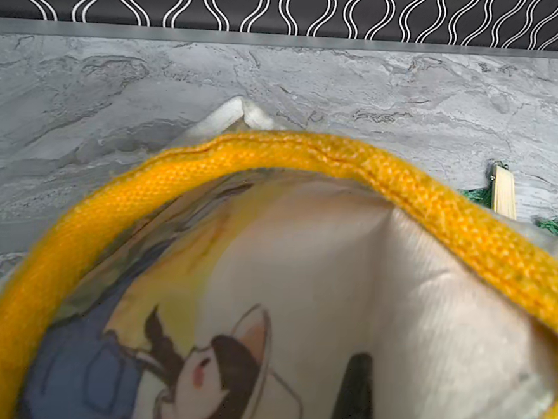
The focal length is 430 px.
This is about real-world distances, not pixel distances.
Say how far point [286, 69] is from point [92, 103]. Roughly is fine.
About 7 inches
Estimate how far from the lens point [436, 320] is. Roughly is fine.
About 3 inches
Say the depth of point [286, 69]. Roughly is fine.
About 18 inches
